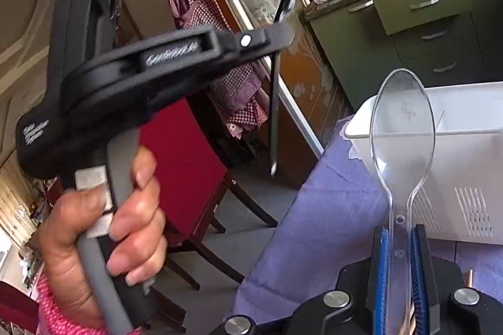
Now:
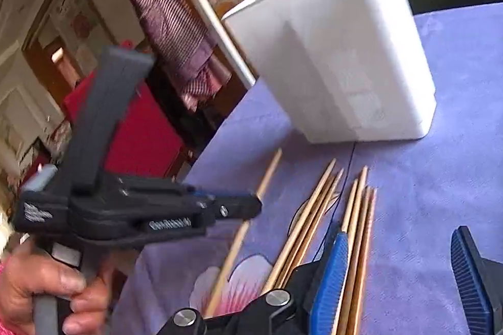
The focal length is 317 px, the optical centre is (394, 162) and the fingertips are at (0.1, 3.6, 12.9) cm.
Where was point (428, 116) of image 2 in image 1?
out of view
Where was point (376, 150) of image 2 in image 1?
[477, 253]
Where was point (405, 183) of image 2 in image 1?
out of view
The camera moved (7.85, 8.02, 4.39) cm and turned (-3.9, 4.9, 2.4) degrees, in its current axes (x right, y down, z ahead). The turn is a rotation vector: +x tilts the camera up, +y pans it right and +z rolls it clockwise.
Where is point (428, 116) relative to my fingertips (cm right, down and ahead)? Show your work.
Same point in image 1: out of view, so can't triangulate
Depth by eye ~ 26.6 cm
Right of the camera = (x - centre x) * depth / focal length = (428 - 394) * 26.6 / 317 = 2.9 cm
Down from the camera = (y - centre y) * depth / focal length = (116 - 162) * 26.6 / 317 = -3.9 cm
From the fingertips = (right, down, depth) - fingertips = (2.9, -3.9, 26.6) - (0.1, 3.6, 12.9) = (2.8, -7.5, 13.7) cm
Between the fingers? no
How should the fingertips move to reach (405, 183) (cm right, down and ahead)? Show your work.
Same point in image 1: out of view, so can't triangulate
Depth by eye ~ 24.2 cm
Right of the camera = (x - centre x) * depth / focal length = (405 - 394) * 24.2 / 317 = 0.8 cm
Down from the camera = (y - centre y) * depth / focal length = (183 - 162) * 24.2 / 317 = 1.6 cm
From the fingertips = (right, down, depth) - fingertips = (0.8, 1.6, 24.2) - (0.1, 3.6, 12.9) = (0.7, -2.0, 11.3) cm
Between the fingers? no
